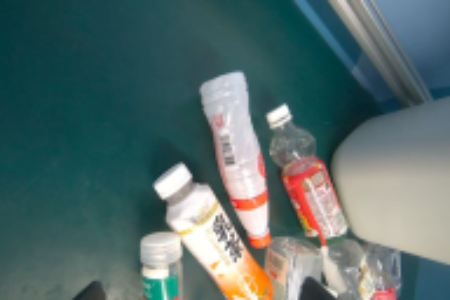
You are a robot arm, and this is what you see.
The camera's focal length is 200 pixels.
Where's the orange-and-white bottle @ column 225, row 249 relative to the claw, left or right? right
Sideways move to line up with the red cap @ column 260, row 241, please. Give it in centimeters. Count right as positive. 8.1
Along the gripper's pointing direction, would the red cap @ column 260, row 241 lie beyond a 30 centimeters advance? No
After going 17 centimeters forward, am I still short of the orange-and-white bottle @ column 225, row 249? No
